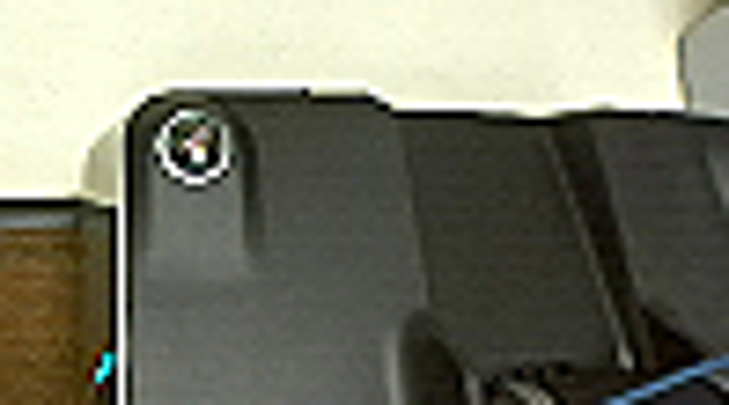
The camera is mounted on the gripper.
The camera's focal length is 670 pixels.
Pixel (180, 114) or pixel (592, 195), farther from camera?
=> pixel (592, 195)
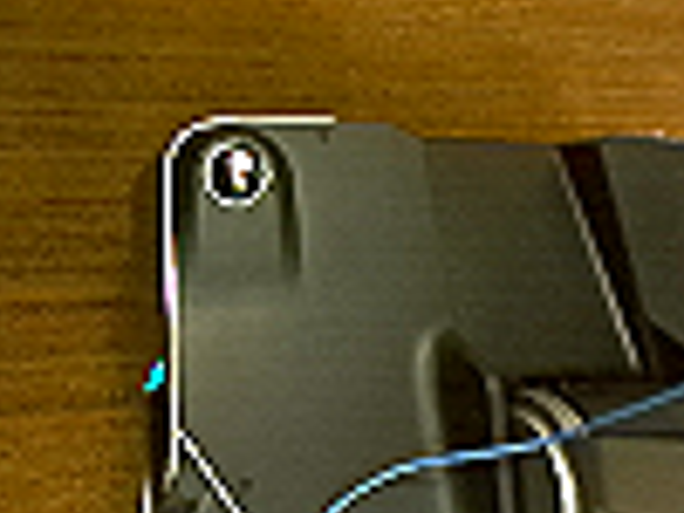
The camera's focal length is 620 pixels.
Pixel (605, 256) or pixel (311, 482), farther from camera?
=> pixel (605, 256)
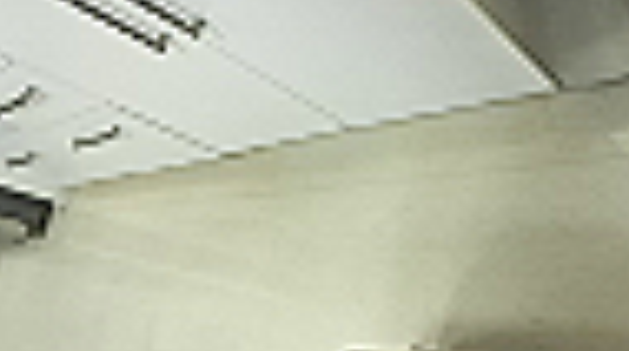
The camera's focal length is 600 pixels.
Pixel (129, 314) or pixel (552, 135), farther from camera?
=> pixel (129, 314)
